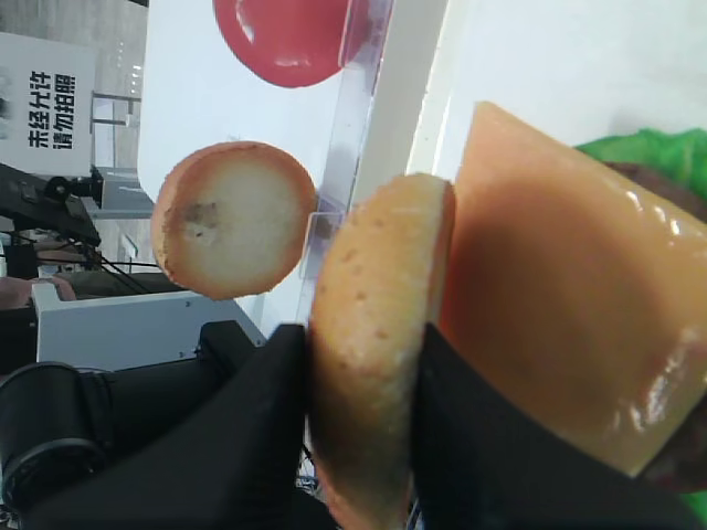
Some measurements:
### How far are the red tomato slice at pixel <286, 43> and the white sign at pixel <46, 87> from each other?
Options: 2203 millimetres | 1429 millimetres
2203 millimetres

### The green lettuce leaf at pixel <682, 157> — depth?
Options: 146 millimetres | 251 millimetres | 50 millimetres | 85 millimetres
146 millimetres

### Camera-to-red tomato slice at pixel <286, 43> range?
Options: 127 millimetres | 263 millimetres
263 millimetres

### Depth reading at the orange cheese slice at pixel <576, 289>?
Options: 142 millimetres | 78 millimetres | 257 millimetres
142 millimetres

